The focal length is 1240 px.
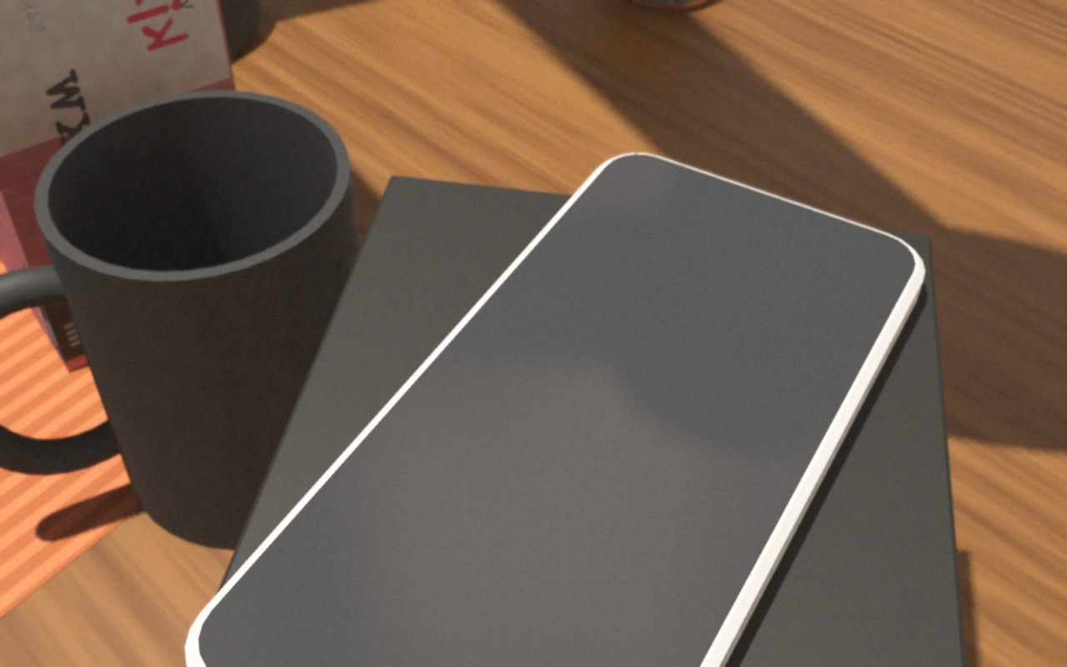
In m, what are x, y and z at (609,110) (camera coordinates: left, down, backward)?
(-0.030, -0.089, -0.494)

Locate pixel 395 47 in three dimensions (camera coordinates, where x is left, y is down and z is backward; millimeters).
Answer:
(58, -121, -527)

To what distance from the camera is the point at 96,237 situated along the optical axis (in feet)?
1.06

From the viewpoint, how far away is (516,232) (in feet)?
0.84

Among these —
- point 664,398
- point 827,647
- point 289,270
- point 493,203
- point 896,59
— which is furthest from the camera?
point 896,59

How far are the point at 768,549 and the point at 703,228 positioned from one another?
0.08 metres

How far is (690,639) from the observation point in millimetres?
179

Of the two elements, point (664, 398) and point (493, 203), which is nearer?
point (664, 398)

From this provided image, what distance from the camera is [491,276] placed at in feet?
0.81

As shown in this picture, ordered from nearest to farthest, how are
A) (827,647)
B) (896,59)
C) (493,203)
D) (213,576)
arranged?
(827,647)
(493,203)
(213,576)
(896,59)

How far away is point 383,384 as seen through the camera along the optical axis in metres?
0.23

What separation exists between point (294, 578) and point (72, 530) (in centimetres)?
18.7

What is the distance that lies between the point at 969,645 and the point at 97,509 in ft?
0.79

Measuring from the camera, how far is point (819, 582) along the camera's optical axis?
0.20 meters

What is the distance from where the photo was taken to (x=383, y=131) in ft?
1.59

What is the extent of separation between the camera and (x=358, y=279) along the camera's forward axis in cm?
24.5

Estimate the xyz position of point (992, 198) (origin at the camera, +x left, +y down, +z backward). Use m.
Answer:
(-0.168, -0.049, -0.455)

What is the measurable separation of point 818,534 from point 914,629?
21mm

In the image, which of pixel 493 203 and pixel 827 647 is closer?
pixel 827 647

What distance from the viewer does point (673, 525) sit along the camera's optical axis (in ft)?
0.63

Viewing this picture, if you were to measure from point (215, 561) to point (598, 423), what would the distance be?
0.17 meters

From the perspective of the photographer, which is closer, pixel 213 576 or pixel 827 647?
pixel 827 647

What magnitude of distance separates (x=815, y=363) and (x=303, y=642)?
0.10 m
